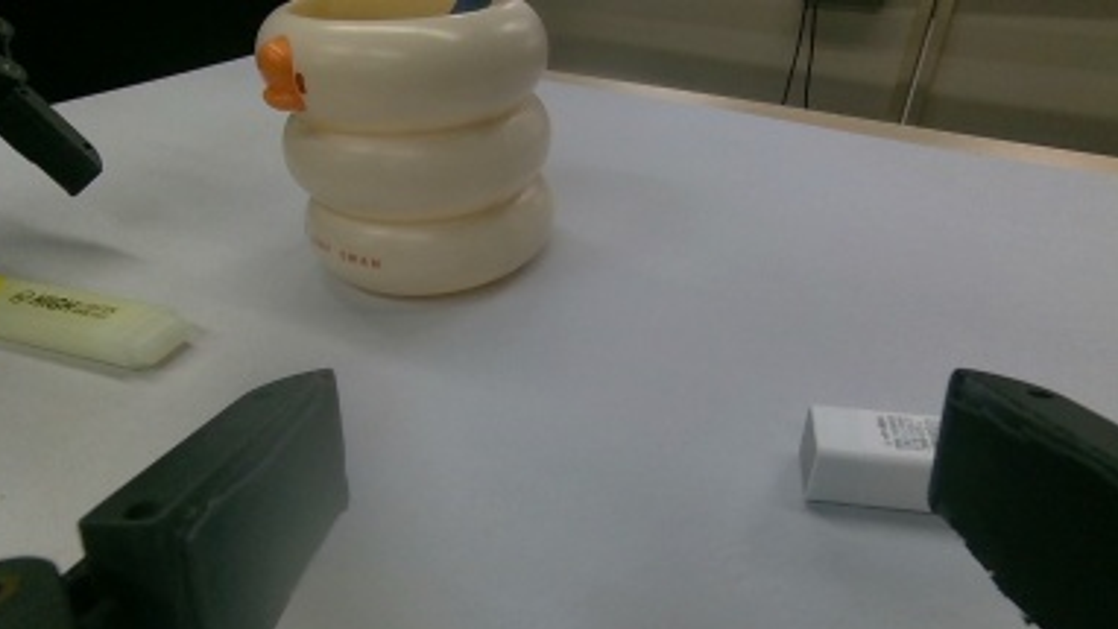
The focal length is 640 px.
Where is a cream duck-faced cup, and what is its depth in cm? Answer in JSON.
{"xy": [399, 80], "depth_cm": 19.5}
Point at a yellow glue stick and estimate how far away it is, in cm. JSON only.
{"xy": [77, 323], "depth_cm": 21.3}
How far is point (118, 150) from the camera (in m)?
0.386
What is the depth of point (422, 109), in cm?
20.2
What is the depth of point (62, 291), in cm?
23.0
